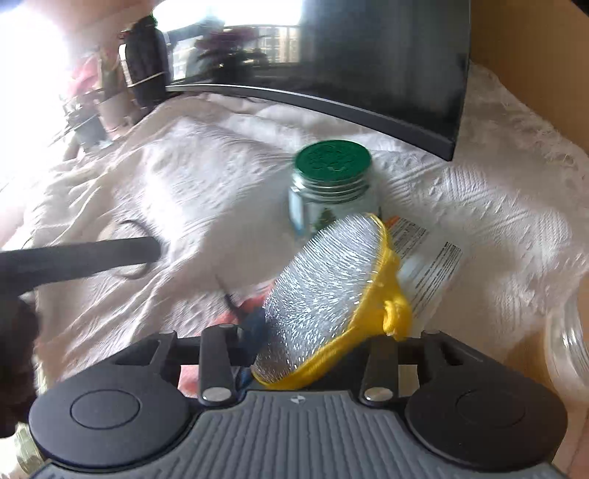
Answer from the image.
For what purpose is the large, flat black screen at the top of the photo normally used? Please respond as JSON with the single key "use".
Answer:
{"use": "displaying images or video"}
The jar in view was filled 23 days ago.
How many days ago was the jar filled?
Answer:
The jar was filled 23 days ago.
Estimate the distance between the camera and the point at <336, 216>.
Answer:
8.3 inches
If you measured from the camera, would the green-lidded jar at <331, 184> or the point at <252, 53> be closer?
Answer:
the green-lidded jar at <331, 184>
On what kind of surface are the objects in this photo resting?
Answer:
They are resting on a surface covered with a wrinkled, whitish cloth.
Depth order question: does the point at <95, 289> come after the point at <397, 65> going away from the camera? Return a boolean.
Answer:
true
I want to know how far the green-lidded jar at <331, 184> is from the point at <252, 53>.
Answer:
10.5 inches
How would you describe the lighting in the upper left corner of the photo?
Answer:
Very bright and overexposed.
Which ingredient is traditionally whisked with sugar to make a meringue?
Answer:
Egg whites.
